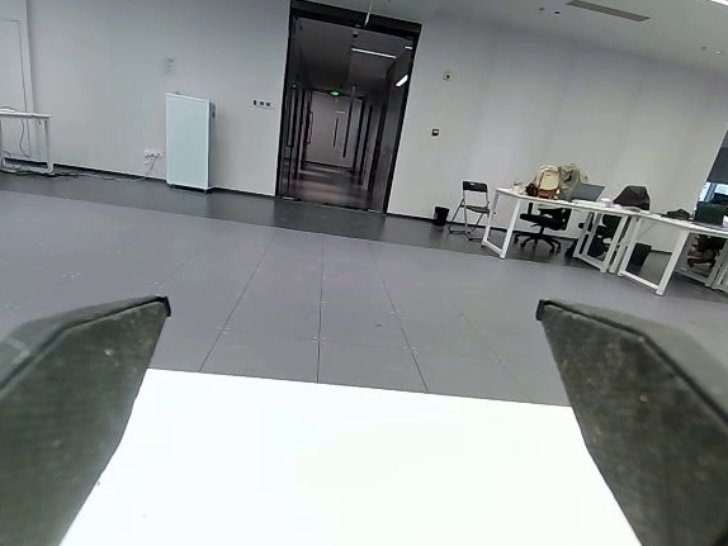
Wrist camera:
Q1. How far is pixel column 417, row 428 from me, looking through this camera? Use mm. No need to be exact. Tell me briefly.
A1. Around 366 mm.

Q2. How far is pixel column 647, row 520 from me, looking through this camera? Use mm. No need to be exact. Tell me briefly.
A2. Around 64 mm.

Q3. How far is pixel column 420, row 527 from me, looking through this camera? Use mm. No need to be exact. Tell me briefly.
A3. Around 269 mm.

